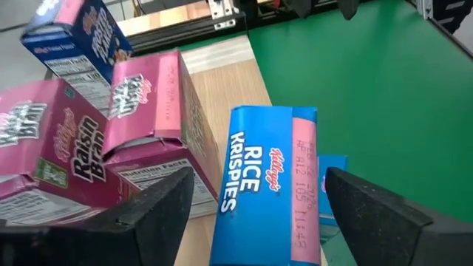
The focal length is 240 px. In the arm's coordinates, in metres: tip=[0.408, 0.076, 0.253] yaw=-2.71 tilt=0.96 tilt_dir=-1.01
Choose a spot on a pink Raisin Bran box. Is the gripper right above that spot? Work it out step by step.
Pink Raisin Bran box: pixel (58, 187)
Spot straight below the gripper: (260, 176)
Gap right in the picture ≈ -0.103 m
Gap up in the picture ≈ 0.000 m
Picture right, in the arm's axes = (cos(yaw), sin(yaw)) = (cos(-2.71), sin(-2.71)) = (-0.908, -0.418)
Picture up, in the arm's axes = (-sin(yaw), cos(yaw)) = (0.418, -0.908)
Move = gap right × picture right + gap up × picture up = -0.103 × (-0.908, -0.418) + 0.000 × (0.418, -0.908) = (0.094, 0.043) m
New position = tip + move = (0.408, 0.076) + (0.094, 0.043) = (0.502, 0.119) m
Length of the move = √(0.094² + 0.043²) = 0.103 m
Lined up (within 0.02 m)? 0.103 ≥ 0.02, so no
